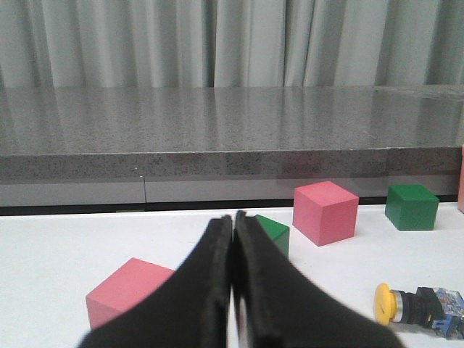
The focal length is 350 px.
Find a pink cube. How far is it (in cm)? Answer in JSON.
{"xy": [326, 208], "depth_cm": 45.3}
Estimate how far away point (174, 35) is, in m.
1.10
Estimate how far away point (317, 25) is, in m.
1.07
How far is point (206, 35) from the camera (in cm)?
108.3
